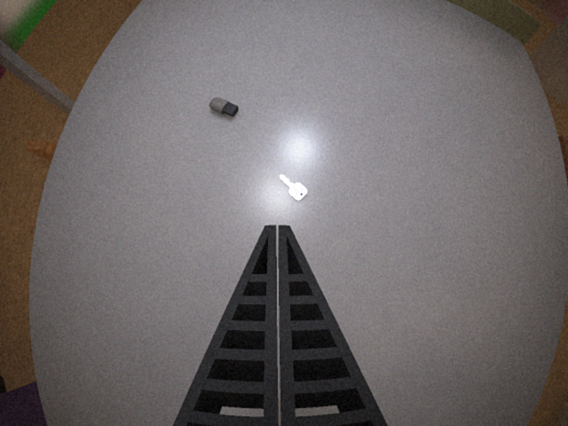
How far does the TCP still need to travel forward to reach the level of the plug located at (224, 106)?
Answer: About 27.2 cm along the axis.
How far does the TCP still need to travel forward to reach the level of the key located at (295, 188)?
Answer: About 19.2 cm along the axis.
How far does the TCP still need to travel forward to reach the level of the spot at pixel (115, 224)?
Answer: About 17.2 cm along the axis.
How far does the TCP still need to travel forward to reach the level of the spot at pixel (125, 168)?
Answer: About 23.4 cm along the axis.
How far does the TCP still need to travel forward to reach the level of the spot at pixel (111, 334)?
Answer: About 5.4 cm along the axis.
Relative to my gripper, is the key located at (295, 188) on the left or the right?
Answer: Should be right.
